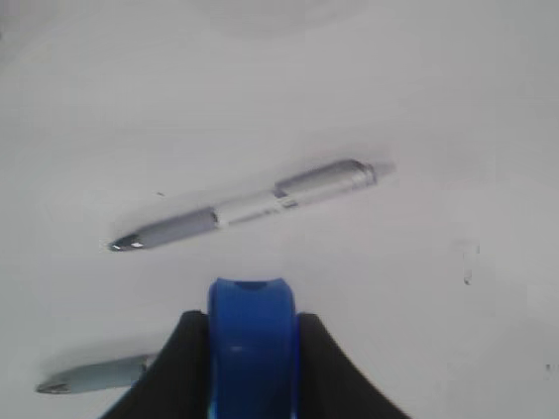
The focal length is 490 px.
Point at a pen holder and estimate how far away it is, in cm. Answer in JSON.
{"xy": [254, 324], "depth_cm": 10.1}
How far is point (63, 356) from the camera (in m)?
0.246
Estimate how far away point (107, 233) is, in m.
0.244
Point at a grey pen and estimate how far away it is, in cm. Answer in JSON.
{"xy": [335, 178], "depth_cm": 24.1}
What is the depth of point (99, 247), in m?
0.244
